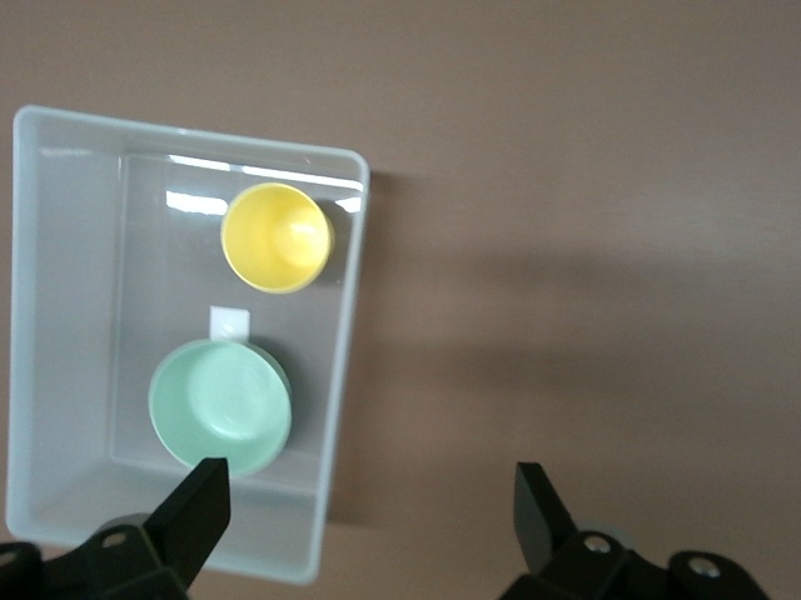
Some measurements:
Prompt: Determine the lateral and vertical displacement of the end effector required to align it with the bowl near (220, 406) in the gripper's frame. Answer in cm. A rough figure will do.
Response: 16 cm to the left and 6 cm down

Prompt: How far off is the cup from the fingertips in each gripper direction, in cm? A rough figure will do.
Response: 10 cm to the left, 10 cm up and 26 cm forward

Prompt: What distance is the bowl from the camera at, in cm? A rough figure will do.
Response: 45 cm

